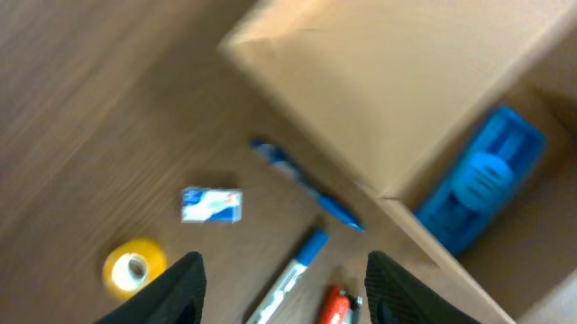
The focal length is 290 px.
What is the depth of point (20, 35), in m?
0.284
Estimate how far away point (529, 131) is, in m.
0.271
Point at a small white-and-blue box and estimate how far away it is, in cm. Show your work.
Position in the image: (211, 205)
Opposite edges: (182, 204), (241, 204)
Apparent size = 241 - 182 = 59 px
Physical size: about 5.6 cm
Depth = focal length * physical size / apparent size = 290 * 5.6 / 59 = 27.5 cm
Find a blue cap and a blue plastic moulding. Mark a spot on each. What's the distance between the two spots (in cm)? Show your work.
Blue cap: at (313, 246), depth: about 28.9 cm
Blue plastic moulding: at (480, 184), depth: about 26.8 cm
Offset in the image plane: about 16.5 cm
Depth offset = 28.9 - 26.8 = 2.1 cm
Straight-line distance = sqrt(offset in the image plane^2 + depth offset^2) = sqrt(16.5^2 + 2.1^2) = 16.6 cm
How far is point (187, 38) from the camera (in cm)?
28.4
